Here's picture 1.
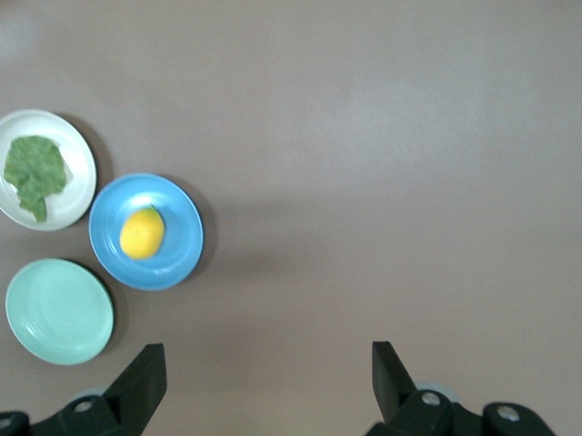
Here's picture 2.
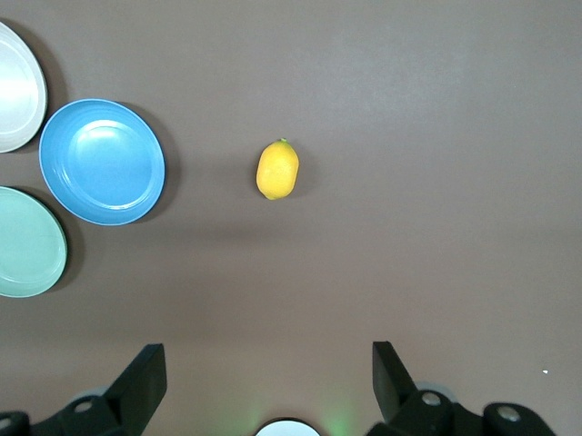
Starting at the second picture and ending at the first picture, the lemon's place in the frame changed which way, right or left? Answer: left
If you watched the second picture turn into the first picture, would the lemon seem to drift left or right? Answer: left
